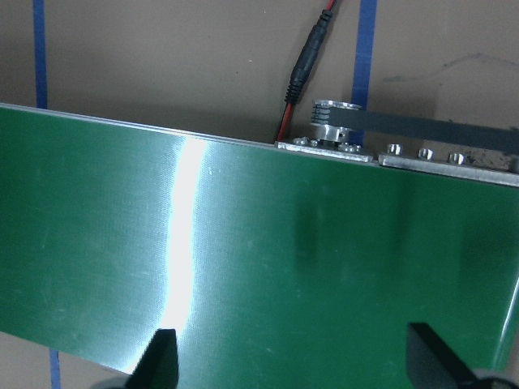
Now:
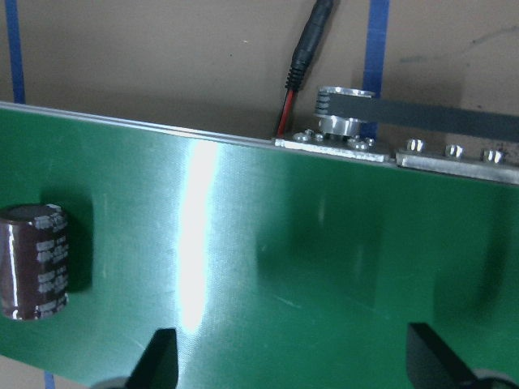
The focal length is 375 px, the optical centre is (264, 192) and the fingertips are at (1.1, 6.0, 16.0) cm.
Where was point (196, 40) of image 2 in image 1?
[206, 58]
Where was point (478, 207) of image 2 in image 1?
[445, 199]
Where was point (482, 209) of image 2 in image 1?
[448, 201]
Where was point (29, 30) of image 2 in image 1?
[54, 45]
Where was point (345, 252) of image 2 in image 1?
[333, 241]
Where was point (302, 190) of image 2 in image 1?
[300, 185]
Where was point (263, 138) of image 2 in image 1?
[266, 142]
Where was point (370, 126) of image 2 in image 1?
[357, 133]
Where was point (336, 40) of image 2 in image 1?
[328, 61]
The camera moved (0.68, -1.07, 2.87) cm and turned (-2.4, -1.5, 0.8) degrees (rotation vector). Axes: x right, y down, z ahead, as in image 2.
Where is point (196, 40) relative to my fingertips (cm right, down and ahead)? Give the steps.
Match in image 1: (206, 58)
Lens distortion: small
Without the rotation = (206, 58) rotated by (2.4, 1.5, -0.8) degrees = (213, 41)
Parallax in x = 213 - 196 = 17 px
Pixels from centre = 213 - 264 = -51 px
Depth = (focal length * move right - pixels from centre * move ahead) / parallax = (375 * 0.68 - (-51) * 2.87) / 17 = (255 - (-146.37)) / 17 = 401.37 / 17 = 23.6 cm
Right of the camera = (x - centre x) * depth / focal length = (196 - 264) * 23.6 / 375 = -4.3 cm
Down from the camera = (y - centre y) * depth / focal length = (40 - 192) * 23.6 / 375 = -9.6 cm
Offset = (right, down, depth) - fingertips = (-4.3, -9.6, 23.6) - (1.1, 6.0, 16.0) = (-5.4, -15.6, 7.6) cm
Between the fingers? no
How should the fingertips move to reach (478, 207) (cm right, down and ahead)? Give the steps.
Match in image 1: (445, 199)
Lens distortion: small
Without the rotation = (445, 199) rotated by (2.4, 1.5, -0.8) degrees = (457, 181)
Parallax in y = 181 - 207 = -26 px
Pixels from centre = 181 - 192 = -11 px
Depth = (focal length * move down - pixels from centre * move ahead) / parallax = (375 * (-1.07) - (-11) * 2.87) / (-26) = (-401.25 - (-31.57)) / (-26) = -369.68 / (-26) = 14.2 cm
Right of the camera = (x - centre x) * depth / focal length = (478 - 264) * 14.2 / 375 = 8.1 cm
Down from the camera = (y - centre y) * depth / focal length = (207 - 192) * 14.2 / 375 = 0.6 cm
Offset = (right, down, depth) - fingertips = (8.1, 0.6, 14.2) - (1.1, 6.0, 16.0) = (7.0, -5.4, -1.8) cm
Between the fingers? no
